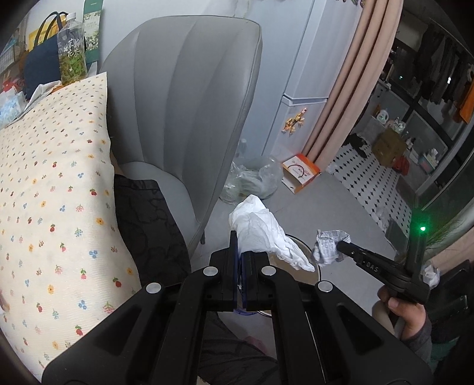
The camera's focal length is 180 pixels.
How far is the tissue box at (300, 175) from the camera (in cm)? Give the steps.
Physical size: about 21.3 cm
Opposite edges: (287, 160), (308, 184)
Size in the image = sqrt((308 - 287)^2 + (184 - 160)^2) = 32 px
Depth = focal length * physical size / size in the image = 180 * 21.3 / 32 = 119.8 cm
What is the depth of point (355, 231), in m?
1.076
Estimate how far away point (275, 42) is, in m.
0.624
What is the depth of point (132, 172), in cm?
50.1
